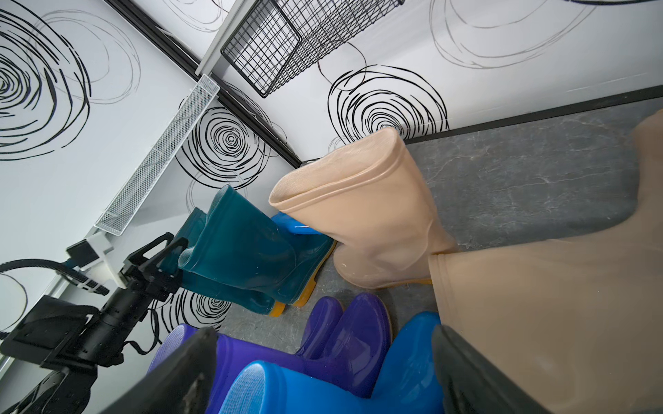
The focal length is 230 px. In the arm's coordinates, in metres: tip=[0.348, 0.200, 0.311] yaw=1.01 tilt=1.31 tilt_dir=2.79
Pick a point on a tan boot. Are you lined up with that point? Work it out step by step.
Tan boot: at (360, 194)
Spot straight below the gripper: (486, 413)
Offset right in the image ≈ -0.004 m
Offset up in the image ≈ 0.134 m
Image right, in the arm's axes = (cos(yaw), sin(yaw)) = (cos(1.01), sin(1.01)) = (0.532, 0.847)
Image up, in the arm's axes = (-sin(yaw), cos(yaw)) = (-0.847, 0.532)
Move = offset right × image right + offset up × image up = -0.004 × (0.532, 0.847) + 0.134 × (-0.847, 0.532) = (-0.116, 0.068) m
New position = tip + move = (0.348, 0.200) + (-0.116, 0.068) = (0.232, 0.268) m
Distance to move = √((-0.116)² + 0.068²) = 0.134 m
Lined up (within 0.02 m)? 0.134 ≥ 0.02, so no
